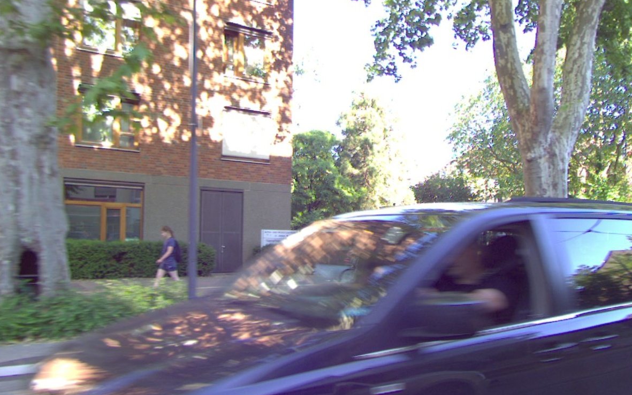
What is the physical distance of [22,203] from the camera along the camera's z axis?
247 inches

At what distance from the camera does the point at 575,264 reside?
3.05 metres

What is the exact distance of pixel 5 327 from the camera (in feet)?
18.8

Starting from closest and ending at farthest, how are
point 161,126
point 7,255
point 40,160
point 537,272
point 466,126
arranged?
point 537,272 → point 7,255 → point 40,160 → point 161,126 → point 466,126

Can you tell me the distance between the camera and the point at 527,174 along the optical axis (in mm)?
11806

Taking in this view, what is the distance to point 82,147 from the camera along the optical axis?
17.3 metres

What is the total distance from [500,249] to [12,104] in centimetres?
605

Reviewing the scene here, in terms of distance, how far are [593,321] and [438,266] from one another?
132 cm

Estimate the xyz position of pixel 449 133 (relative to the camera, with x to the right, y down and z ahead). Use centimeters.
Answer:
(1387, -636, 5550)

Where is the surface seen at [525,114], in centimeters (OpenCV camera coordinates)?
(456, -173, 1168)

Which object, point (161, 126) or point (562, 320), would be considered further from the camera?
point (161, 126)

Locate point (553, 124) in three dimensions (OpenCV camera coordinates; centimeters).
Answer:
(535, -157, 1210)

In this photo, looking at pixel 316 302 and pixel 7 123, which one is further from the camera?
pixel 7 123

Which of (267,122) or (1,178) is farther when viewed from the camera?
(267,122)

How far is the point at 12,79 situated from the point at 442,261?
5569mm

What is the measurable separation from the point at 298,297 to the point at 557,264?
61.9 inches

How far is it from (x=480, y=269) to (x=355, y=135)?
45712 mm

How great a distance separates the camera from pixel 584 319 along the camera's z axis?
2.79 meters

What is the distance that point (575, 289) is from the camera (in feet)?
9.96

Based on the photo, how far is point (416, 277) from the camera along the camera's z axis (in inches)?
164

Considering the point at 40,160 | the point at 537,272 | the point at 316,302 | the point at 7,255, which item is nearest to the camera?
the point at 316,302

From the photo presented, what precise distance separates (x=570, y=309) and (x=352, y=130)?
45.3 metres

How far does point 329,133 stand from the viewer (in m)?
49.1
